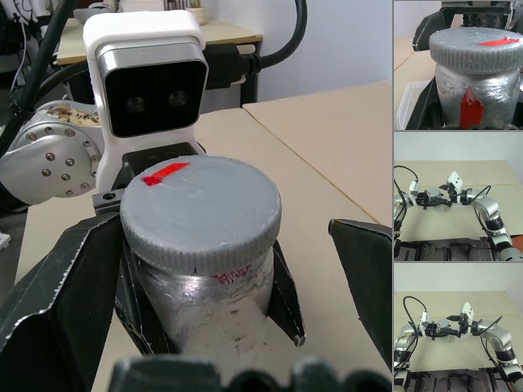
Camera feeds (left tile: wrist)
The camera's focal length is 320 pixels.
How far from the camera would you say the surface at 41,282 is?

Approx. 62 mm.

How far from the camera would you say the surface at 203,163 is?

Approx. 110 mm.

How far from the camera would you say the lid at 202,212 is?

Approx. 86 mm.

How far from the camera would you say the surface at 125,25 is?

Approx. 121 mm.

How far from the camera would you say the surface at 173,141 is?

Approx. 159 mm.

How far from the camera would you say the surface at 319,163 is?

Approx. 459 mm.

